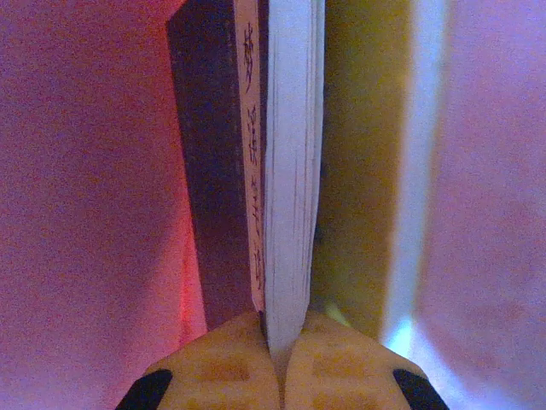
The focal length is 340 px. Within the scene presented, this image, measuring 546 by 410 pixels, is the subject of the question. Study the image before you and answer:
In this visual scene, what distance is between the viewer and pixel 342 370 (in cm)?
6.7

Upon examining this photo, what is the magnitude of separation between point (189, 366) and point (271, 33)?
0.062 meters

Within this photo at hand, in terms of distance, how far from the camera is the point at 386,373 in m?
0.060

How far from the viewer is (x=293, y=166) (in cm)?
6.4

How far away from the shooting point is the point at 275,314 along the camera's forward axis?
0.235ft

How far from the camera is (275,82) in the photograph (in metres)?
0.060

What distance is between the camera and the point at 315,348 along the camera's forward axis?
0.070m

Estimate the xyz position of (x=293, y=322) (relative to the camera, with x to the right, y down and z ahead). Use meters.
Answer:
(0.005, 0.025, 0.074)

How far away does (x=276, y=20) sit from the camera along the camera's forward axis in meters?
0.058

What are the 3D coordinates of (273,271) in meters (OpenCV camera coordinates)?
(0.000, 0.013, 0.070)

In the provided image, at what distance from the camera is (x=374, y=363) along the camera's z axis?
0.064 m

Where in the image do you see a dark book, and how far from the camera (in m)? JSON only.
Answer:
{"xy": [286, 170], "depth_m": 0.064}

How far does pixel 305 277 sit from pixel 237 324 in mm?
22

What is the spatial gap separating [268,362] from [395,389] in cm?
2.3
